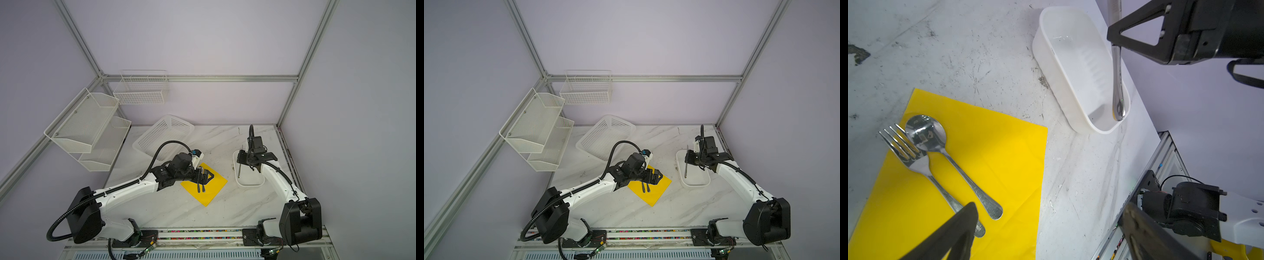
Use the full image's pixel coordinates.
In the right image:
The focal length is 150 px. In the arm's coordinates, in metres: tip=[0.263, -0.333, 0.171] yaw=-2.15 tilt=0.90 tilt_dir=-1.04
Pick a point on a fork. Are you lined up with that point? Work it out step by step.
Fork: at (918, 162)
Where the gripper would land if it went straight down: (1000, 193)
Gap right in the picture ≈ -0.103 m
Gap up in the picture ≈ 0.038 m
Picture right, in the arm's axes = (cos(yaw), sin(yaw)) = (cos(-2.15), sin(-2.15)) = (-0.547, -0.837)
Picture up, in the arm's axes = (-sin(yaw), cos(yaw)) = (0.837, -0.547)
Move = gap right · picture right + gap up · picture up = -0.103 · (-0.547, -0.837) + 0.038 · (0.837, -0.547) = (0.088, 0.065) m
Target = tip + move = (0.263, -0.333) + (0.088, 0.065) = (0.351, -0.268) m
Distance to move = √(0.088² + 0.065²) = 0.109 m
Lined up (within 0.02 m)? 0.109 ≥ 0.02, so no
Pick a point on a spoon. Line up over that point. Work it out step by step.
Spoon: at (925, 132)
Where the gripper would land if it went straight down: (1000, 193)
Gap right in the picture ≈ -0.100 m
Gap up in the picture ≈ 0.070 m
Picture right, in the arm's axes = (cos(yaw), sin(yaw)) = (cos(-2.15), sin(-2.15)) = (-0.547, -0.837)
Picture up, in the arm's axes = (-sin(yaw), cos(yaw)) = (0.837, -0.547)
Move = gap right · picture right + gap up · picture up = -0.100 · (-0.547, -0.837) + 0.070 · (0.837, -0.547) = (0.113, 0.045) m
Target = tip + move = (0.263, -0.333) + (0.113, 0.045) = (0.376, -0.288) m
Distance to move = √(0.113² + 0.045²) = 0.122 m
Already lined up (within 0.02 m)? 0.122 ≥ 0.02, so no
